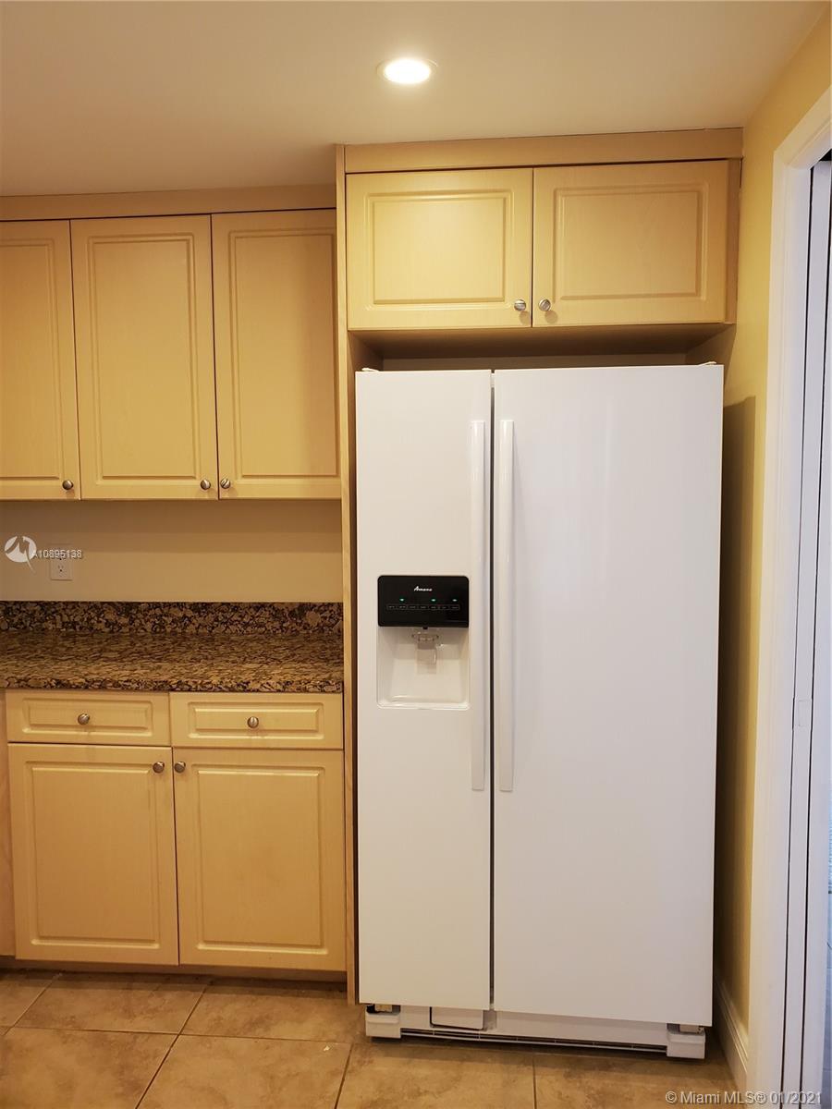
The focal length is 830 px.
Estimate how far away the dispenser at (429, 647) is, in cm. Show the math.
Endpoints: (423, 575), (423, 704)
Actual span: about 31.7 cm
Apparent span = 704 - 575 = 129 px
Distance from the camera = focal length * actual span / apparent span = 830 * 31.7 / 129 = 204.0 cm
